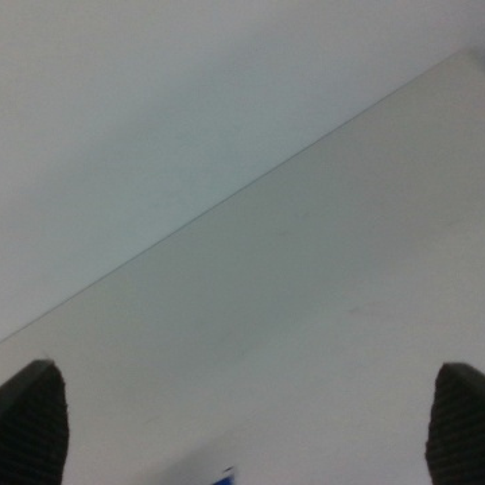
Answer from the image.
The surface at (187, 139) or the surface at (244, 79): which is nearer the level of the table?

The surface at (187, 139)

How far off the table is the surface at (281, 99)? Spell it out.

Eight centimetres

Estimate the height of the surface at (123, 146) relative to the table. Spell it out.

Fifteen centimetres

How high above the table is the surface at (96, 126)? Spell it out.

Nineteen centimetres

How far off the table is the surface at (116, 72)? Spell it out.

Twenty-two centimetres

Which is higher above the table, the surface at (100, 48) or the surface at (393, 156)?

The surface at (100, 48)

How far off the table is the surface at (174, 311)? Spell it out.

Zero centimetres

